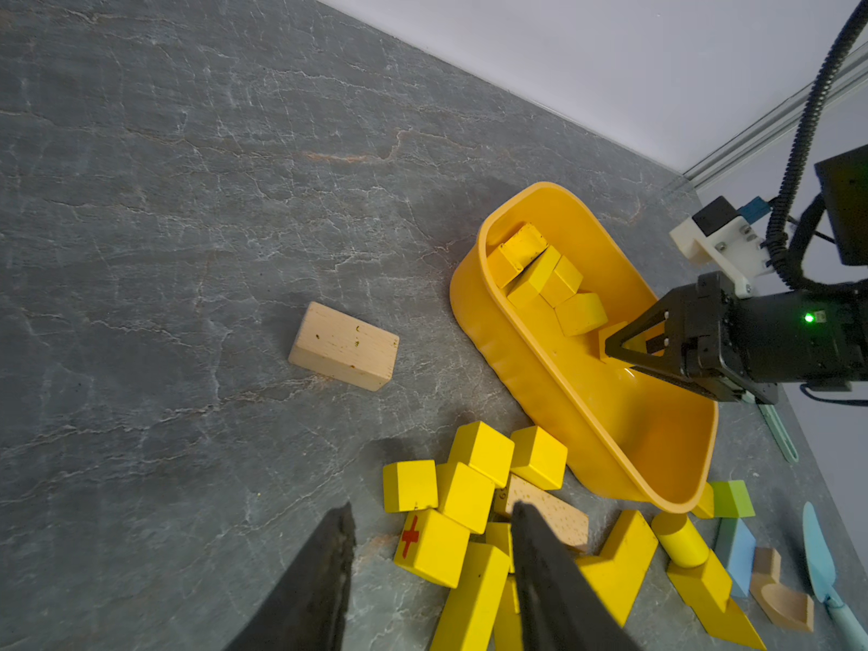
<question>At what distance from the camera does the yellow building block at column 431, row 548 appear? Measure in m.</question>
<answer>Roughly 0.200 m from the viewpoint.</answer>
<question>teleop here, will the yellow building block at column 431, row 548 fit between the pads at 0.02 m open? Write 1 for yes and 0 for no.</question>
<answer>0</answer>
